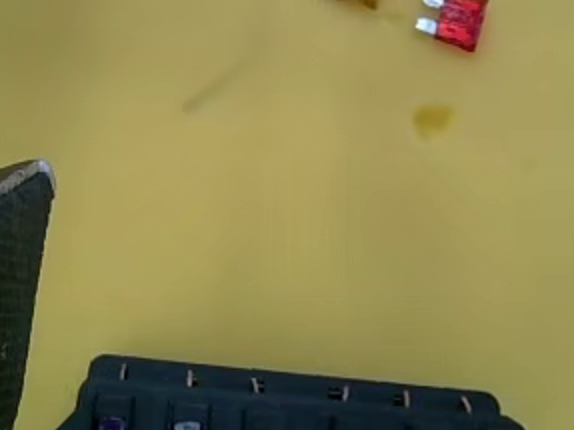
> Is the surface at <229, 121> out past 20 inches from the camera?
no
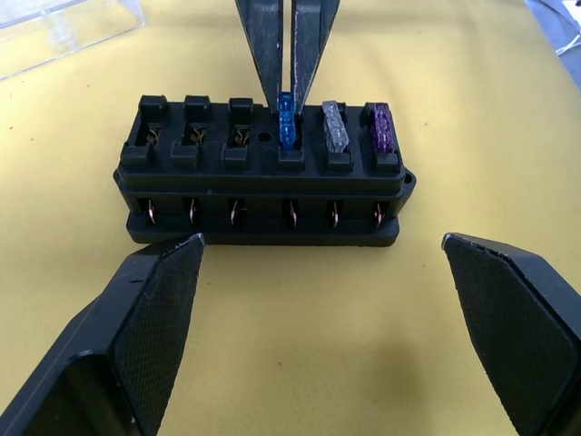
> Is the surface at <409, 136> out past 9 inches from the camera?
no
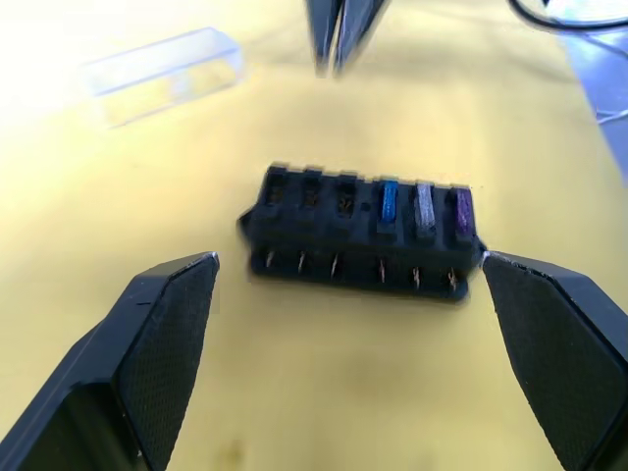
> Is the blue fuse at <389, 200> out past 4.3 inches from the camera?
yes
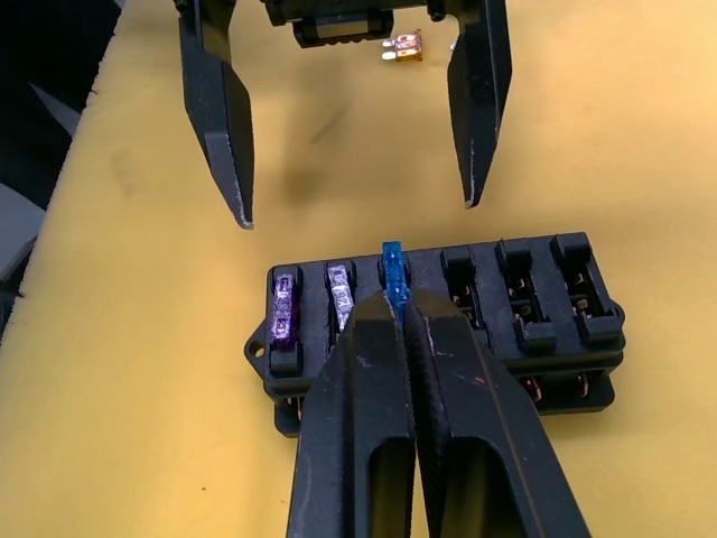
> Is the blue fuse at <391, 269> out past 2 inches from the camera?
yes
